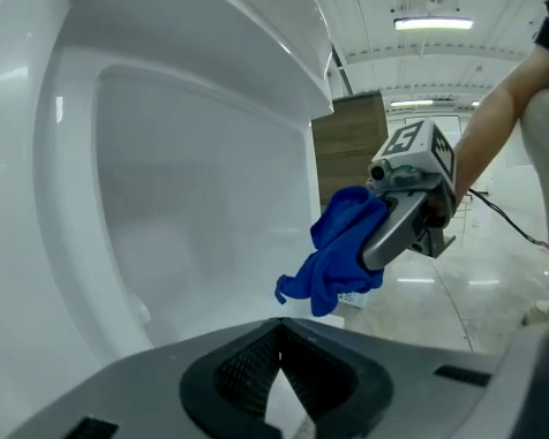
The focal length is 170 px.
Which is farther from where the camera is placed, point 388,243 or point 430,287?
point 430,287

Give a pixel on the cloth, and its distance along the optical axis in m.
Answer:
[335, 251], 0.133 m

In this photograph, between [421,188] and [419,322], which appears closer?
[421,188]

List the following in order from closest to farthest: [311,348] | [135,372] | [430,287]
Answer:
[135,372], [311,348], [430,287]

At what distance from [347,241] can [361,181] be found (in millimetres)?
819

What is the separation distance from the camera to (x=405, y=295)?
36.6cm

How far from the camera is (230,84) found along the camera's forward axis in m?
0.122

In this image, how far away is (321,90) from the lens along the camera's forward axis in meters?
0.170

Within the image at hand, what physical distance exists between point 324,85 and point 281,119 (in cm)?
6.7

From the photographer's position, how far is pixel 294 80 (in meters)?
0.144

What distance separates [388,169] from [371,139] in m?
0.738

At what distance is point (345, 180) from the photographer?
873mm

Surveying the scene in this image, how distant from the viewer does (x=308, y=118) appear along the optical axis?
227mm

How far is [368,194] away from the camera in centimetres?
14.5

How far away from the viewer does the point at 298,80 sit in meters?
0.144

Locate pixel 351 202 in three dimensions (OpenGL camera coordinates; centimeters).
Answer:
(6.9, 1.6, -14.9)

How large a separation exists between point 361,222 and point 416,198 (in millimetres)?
68

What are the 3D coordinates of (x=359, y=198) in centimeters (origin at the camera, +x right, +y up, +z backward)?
(7.7, 2.0, -15.0)
